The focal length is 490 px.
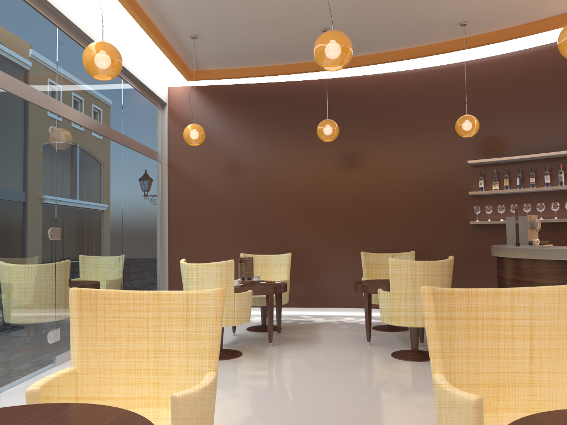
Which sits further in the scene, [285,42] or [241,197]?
[241,197]

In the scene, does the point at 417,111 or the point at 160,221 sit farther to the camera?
the point at 160,221

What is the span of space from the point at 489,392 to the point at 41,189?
4166mm

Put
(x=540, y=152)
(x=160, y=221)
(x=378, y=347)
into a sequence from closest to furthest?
(x=378, y=347), (x=540, y=152), (x=160, y=221)

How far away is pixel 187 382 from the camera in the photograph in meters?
2.19

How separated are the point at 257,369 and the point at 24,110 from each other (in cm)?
316

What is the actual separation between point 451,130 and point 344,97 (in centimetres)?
174

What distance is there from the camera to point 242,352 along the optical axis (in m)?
5.29

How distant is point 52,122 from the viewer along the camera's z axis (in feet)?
15.9

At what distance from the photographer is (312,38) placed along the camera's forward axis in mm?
6856

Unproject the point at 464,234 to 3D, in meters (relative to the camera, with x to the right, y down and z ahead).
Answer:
(2.65, 0.33, 7.20)

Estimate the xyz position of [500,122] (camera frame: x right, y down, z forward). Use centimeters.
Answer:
(309, -128, 700)

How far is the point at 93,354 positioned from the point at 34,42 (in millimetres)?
3546

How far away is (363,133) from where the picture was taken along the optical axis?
7.80 meters

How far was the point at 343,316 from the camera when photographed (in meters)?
7.53

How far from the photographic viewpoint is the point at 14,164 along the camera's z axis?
422cm

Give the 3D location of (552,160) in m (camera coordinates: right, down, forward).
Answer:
(3.61, -0.70, 6.59)

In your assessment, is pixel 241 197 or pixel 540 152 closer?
pixel 540 152

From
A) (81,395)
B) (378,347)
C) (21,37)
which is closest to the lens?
(81,395)

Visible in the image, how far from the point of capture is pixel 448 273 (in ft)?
15.7

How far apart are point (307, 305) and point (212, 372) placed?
5933 mm

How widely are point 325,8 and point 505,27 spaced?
257 centimetres

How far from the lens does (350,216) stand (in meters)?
7.79
